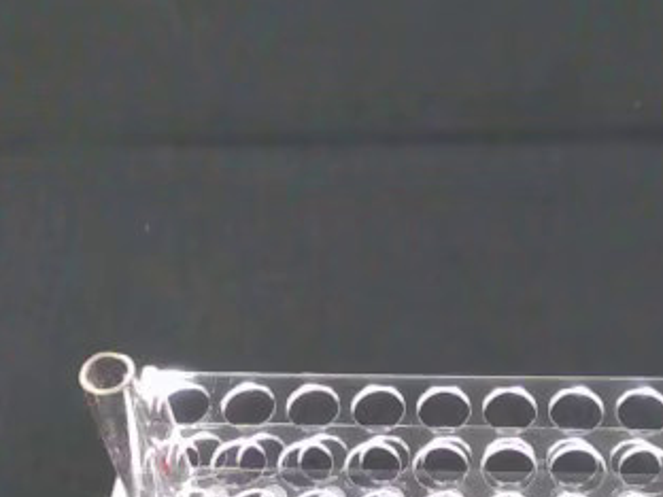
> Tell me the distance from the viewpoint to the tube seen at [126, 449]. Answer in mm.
411 mm
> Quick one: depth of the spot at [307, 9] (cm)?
74.3 cm
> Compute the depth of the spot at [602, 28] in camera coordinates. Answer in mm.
706 mm
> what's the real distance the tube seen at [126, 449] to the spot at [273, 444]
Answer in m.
0.071 m
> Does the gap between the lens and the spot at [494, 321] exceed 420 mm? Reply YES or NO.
YES
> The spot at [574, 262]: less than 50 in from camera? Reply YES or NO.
YES
